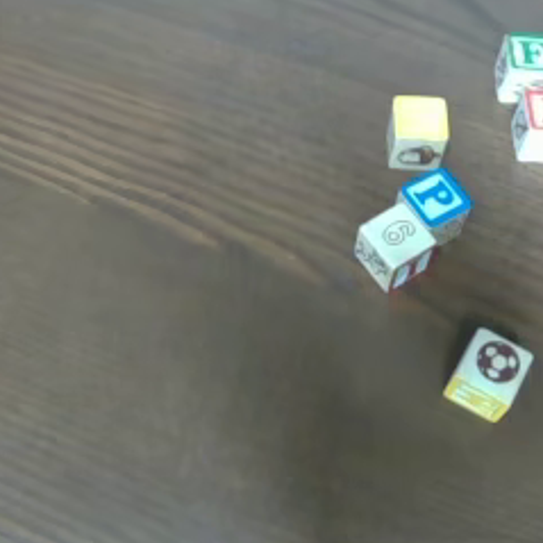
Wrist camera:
I'd like to know the width of the pale wooden cube at x=496, y=362. No need to be exact. Tell me briefly. 3 cm or so.
What's the distance between the pale wooden cube at x=496, y=362 and the pale block at x=396, y=244? No need to be exact. Tell me briefly. Roughly 8 cm.
For a two-finger grasp, how wide is the pale block at x=396, y=244? No need to be exact. Answer in a sentence. It measures about 4 cm.
What's the depth to the pale wooden cube at x=496, y=362? No need to be exact. Tell me briefly. Estimated at 36 cm.
